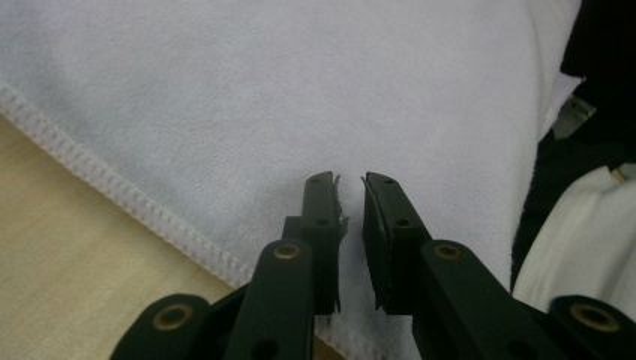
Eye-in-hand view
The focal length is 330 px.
what is distance of the surface at [119, 50] to the camera
11.9 cm
Looking at this photo, what's the depth of the surface at [225, 326]?
6.3 cm
Work out how far the surface at [393, 84] is from the camera's viewpoint.
16.6 cm
